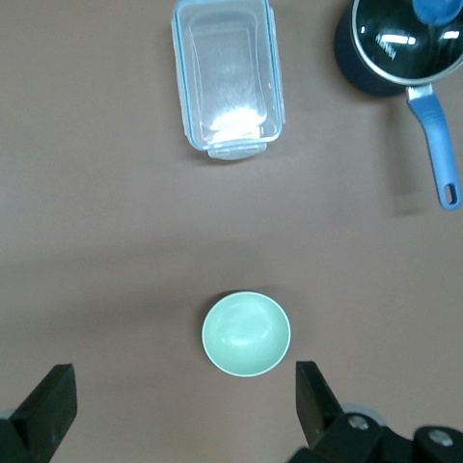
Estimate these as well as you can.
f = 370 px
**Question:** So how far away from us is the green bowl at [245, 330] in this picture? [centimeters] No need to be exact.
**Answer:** The green bowl at [245, 330] sits about 61 cm away.

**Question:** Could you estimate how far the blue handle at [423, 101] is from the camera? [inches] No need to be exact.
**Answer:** Around 20 in.

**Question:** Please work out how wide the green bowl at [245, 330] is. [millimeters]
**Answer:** I'd say 136 mm.

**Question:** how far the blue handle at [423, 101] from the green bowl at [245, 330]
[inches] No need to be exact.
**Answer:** About 17 in apart.

